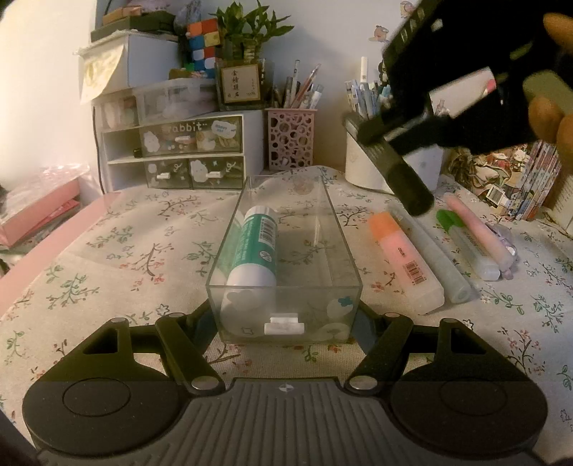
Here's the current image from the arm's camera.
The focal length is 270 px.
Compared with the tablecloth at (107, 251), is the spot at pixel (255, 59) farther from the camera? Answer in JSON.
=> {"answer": true}
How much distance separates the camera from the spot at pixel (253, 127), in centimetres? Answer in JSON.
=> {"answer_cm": 32.2}
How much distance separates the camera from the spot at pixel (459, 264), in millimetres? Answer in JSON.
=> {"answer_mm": 200}
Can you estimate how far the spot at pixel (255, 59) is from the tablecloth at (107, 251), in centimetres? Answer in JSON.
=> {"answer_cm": 30.9}
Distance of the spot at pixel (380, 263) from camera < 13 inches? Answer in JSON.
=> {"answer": true}
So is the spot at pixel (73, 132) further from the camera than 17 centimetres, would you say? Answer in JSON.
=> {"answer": true}
